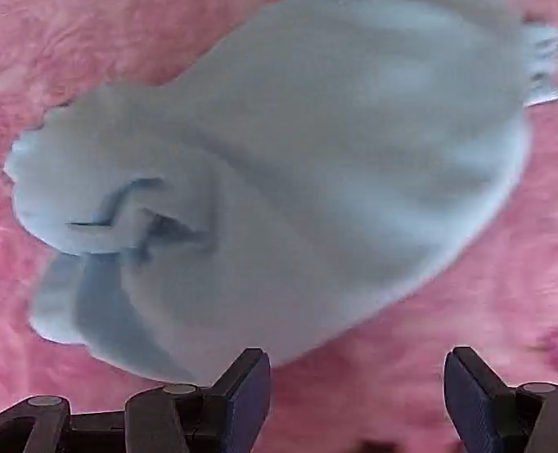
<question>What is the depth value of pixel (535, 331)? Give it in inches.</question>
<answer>13.5 inches</answer>
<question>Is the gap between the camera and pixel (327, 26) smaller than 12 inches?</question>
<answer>no</answer>
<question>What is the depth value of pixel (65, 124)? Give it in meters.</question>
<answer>0.399 meters</answer>
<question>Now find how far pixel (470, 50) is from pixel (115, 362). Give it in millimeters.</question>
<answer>338 millimeters</answer>
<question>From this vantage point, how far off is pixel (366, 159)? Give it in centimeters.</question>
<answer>40.4 centimeters</answer>
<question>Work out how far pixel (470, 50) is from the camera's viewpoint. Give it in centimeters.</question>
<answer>43.4 centimeters</answer>
